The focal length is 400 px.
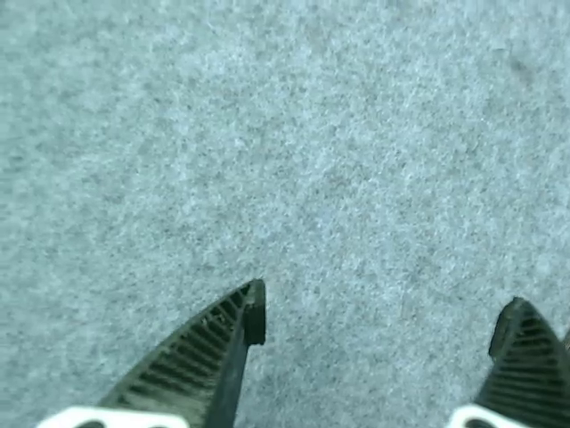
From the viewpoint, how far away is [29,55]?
0.138 metres

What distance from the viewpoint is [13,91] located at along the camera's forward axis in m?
0.135
